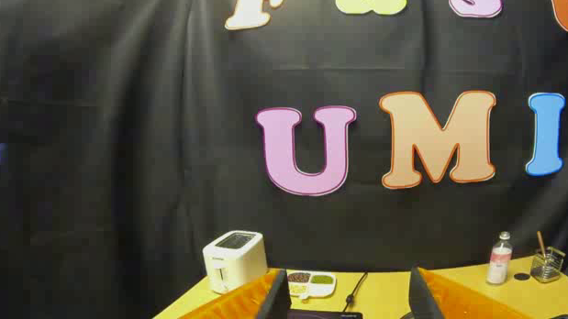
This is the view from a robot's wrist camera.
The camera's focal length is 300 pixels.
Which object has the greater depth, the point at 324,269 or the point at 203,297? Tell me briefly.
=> The more distant is the point at 324,269.
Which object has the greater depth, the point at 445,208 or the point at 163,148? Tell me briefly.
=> The more distant is the point at 163,148.
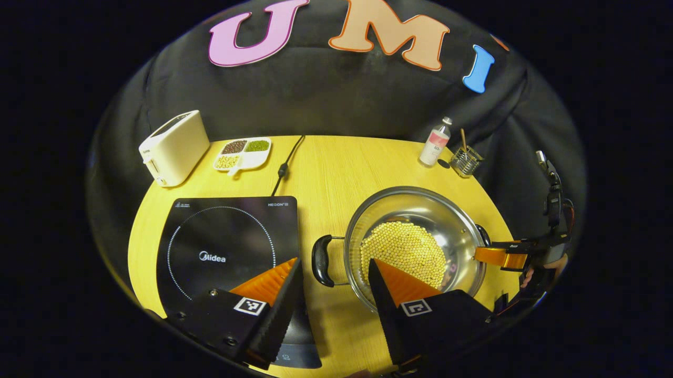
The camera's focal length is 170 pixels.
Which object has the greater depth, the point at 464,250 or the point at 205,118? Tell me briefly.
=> The more distant is the point at 205,118.
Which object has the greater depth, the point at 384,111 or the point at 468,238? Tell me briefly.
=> The more distant is the point at 384,111.
